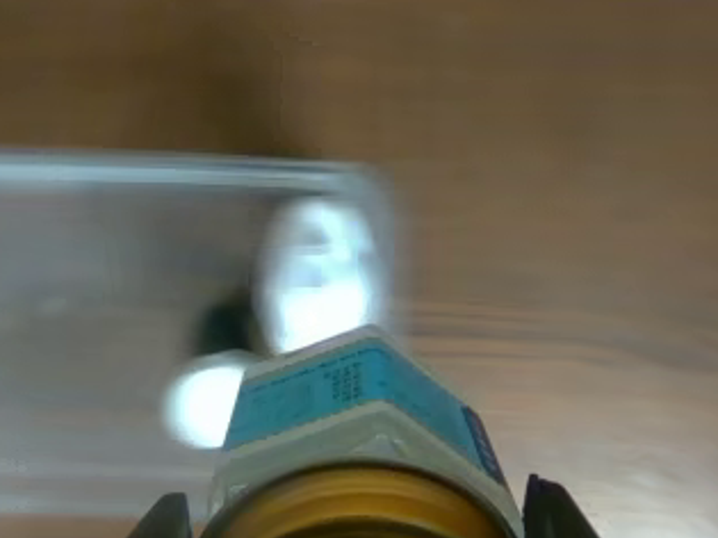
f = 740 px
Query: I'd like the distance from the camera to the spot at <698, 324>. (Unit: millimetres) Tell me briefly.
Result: The z-distance from the camera to the spot at <698, 324> is 378 millimetres.
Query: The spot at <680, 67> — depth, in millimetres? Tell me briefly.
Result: Relative to the camera, the spot at <680, 67> sits at a depth of 368 millimetres.
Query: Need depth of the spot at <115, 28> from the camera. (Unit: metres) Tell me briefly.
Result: Looking through the camera, the spot at <115, 28> is about 0.355 metres away.
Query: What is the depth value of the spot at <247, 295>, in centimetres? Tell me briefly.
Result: The depth of the spot at <247, 295> is 36.8 centimetres.
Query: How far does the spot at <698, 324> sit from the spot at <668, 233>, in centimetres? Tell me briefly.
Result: Between the spot at <668, 233> and the spot at <698, 324>, the distance is 4.8 centimetres.
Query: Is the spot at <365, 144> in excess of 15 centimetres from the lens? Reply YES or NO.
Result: YES
